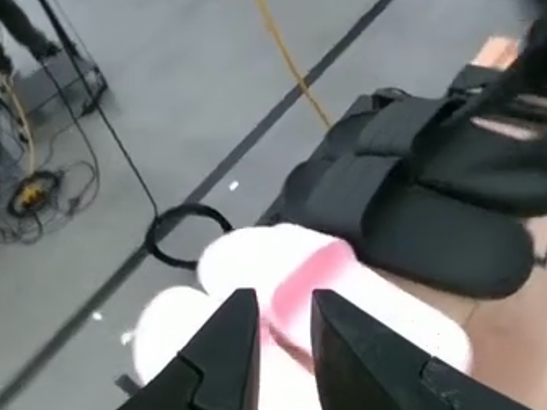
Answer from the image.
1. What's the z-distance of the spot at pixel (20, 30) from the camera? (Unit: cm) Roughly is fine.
About 296cm.
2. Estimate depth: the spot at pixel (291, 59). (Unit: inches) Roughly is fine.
I'd say 103in.
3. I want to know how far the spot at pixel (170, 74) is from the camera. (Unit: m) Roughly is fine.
Approximately 2.86m.
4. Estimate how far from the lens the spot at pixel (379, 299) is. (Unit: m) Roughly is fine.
Around 0.43m.
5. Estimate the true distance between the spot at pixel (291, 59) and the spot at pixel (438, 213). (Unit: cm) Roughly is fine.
Close to 224cm.
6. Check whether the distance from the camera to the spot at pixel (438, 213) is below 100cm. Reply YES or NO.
YES.
